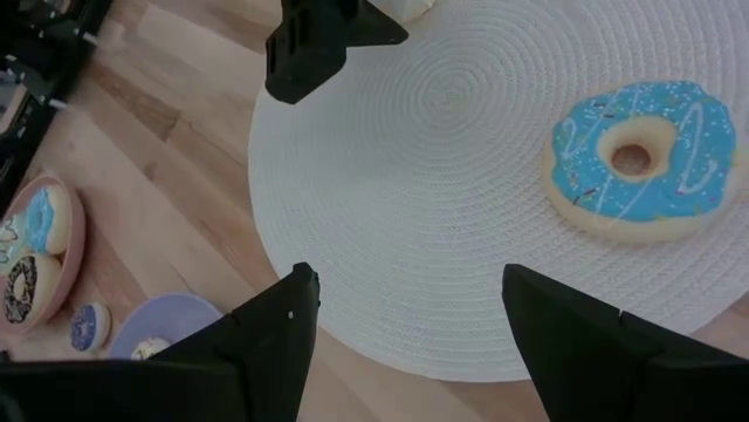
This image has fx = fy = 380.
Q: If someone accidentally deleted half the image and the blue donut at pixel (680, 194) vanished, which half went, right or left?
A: right
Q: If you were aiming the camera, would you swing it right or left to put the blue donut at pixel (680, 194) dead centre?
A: right
